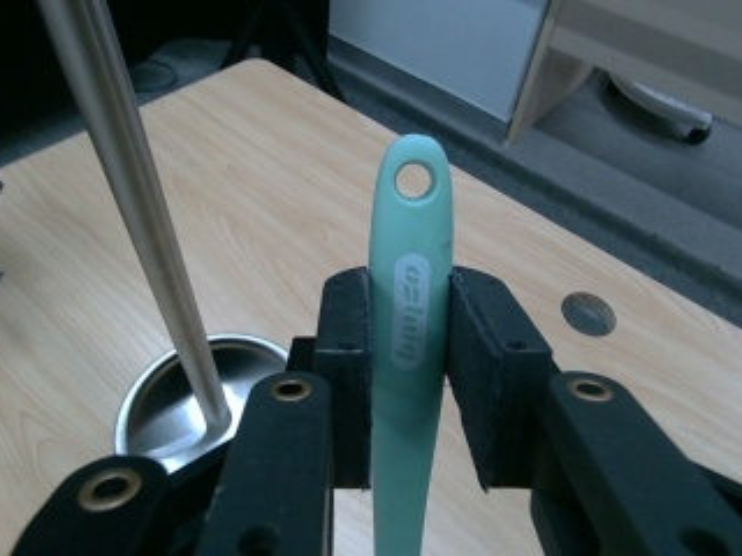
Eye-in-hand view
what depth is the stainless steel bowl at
Close to 36.8 centimeters.
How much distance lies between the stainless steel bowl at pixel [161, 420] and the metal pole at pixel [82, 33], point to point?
~29.1 centimeters
